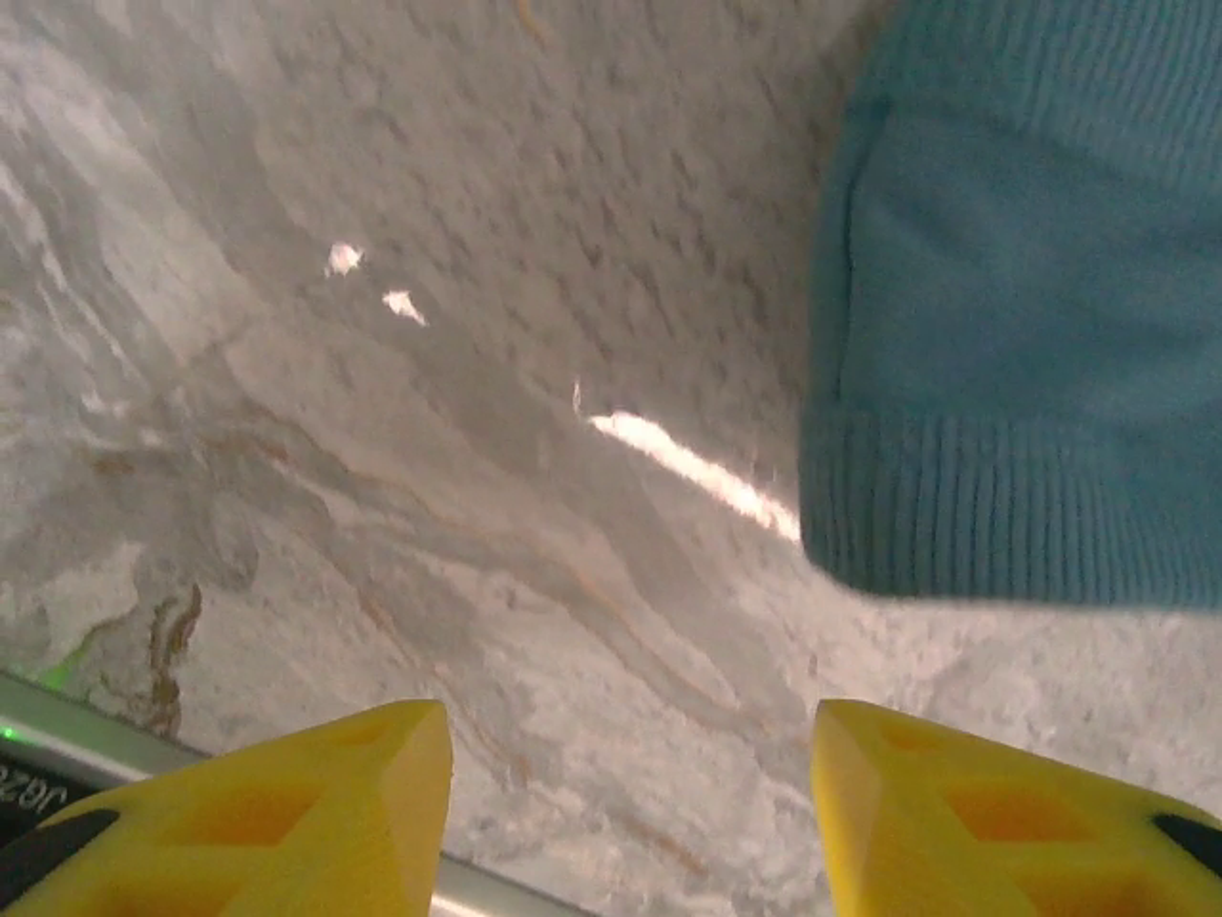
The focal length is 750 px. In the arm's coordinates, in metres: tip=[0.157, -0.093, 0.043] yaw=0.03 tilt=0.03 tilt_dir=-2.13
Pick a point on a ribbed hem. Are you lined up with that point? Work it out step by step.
Ribbed hem: at (951, 507)
Spot straight below the gripper: (634, 575)
Offset right in the picture ≈ 0.040 m
Offset up in the picture ≈ 0.026 m
Picture right, in the arm's axes = (cos(yaw), sin(yaw)) = (cos(0.03), sin(0.03)) = (1.000, 0.030)
Picture up, in the arm's axes = (-sin(yaw), cos(yaw)) = (-0.030, 1.000)
Move = offset right × picture right + offset up × picture up = 0.040 × (1.000, 0.030) + 0.026 × (-0.030, 1.000) = (0.039, 0.027) m
Goal = tip + move = (0.157, -0.093) + (0.039, 0.027) = (0.196, -0.066) m
Distance to move = √(0.039² + 0.027²) = 0.047 m
Lined up (within 0.02 m)? 0.047 ≥ 0.02, so no
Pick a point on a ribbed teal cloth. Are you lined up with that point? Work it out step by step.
Ribbed teal cloth: at (1012, 425)
Spot straight below the gripper: (634, 575)
Offset right in the picture ≈ 0.048 m
Offset up in the picture ≈ 0.034 m
Picture right, in the arm's axes = (cos(yaw), sin(yaw)) = (cos(0.03), sin(0.03)) = (1.000, 0.030)
Picture up, in the arm's axes = (-sin(yaw), cos(yaw)) = (-0.030, 1.000)
Move = offset right × picture right + offset up × picture up = 0.048 × (1.000, 0.030) + 0.034 × (-0.030, 1.000) = (0.047, 0.035) m
Goal = tip + move = (0.157, -0.093) + (0.047, 0.035) = (0.204, -0.058) m
Distance to move = √(0.047² + 0.035²) = 0.059 m
Lined up (within 0.02 m)? 0.059 ≥ 0.02, so no
